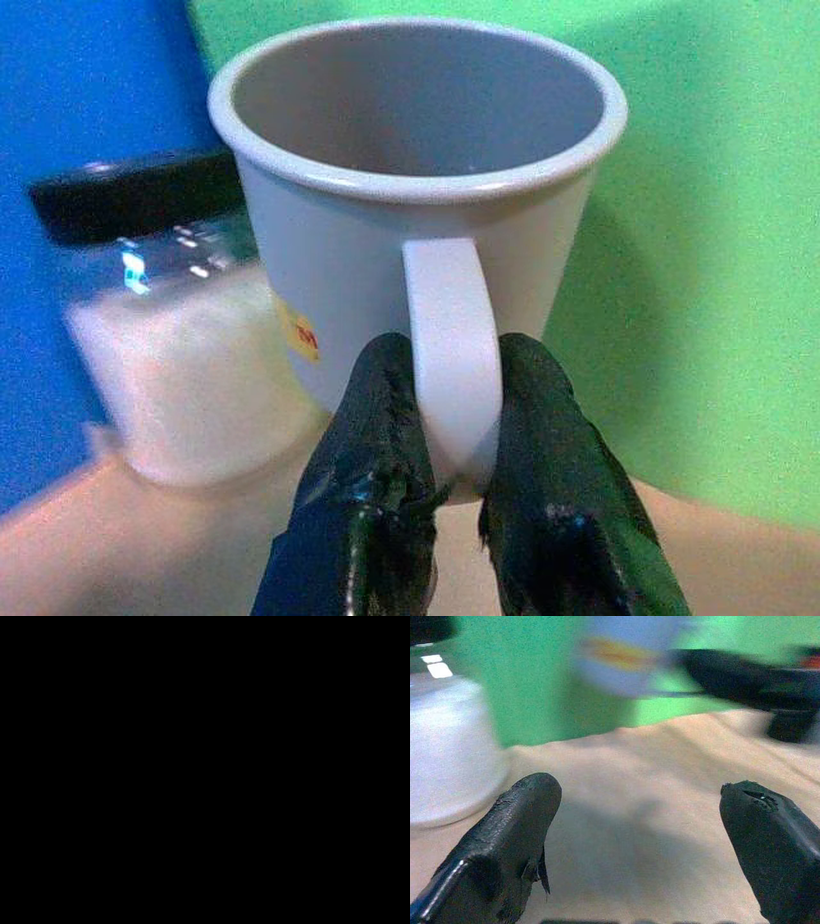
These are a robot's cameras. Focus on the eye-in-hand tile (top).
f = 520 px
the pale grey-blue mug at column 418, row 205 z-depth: 3.1in
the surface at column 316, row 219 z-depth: 3.5in
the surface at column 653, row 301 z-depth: 6.6in
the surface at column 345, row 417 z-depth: 2.7in
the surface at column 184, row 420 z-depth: 8.6in
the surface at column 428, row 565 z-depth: 2.6in
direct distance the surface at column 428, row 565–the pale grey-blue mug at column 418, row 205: 2.0in
